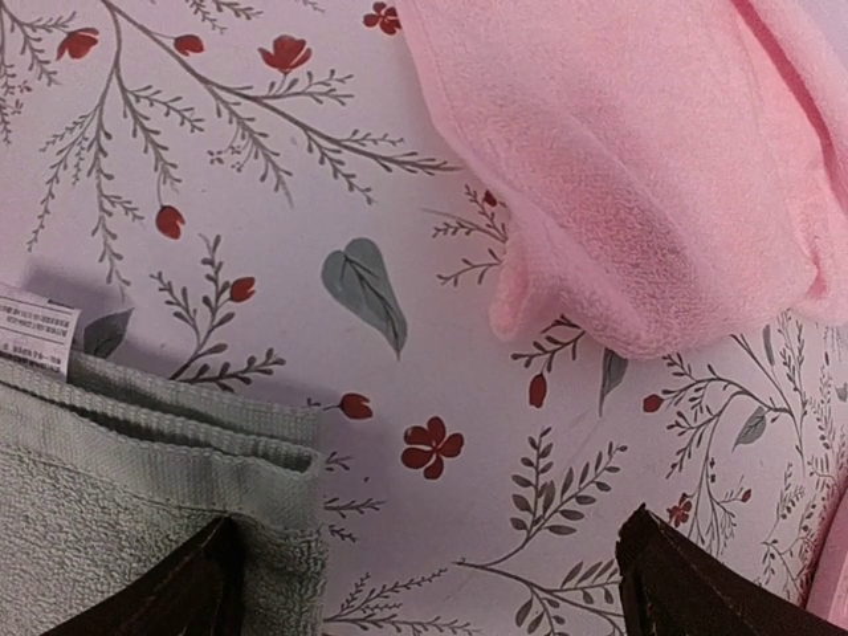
- Taking rightward in the camera view as positive, is the sideways position of the white tag near 36,325 minus that of the gripper positive or negative?
- Negative.
- If you cut the photo in half but wanted to keep the white tag near 36,325, which half would you throw away, right or left?
- Right.
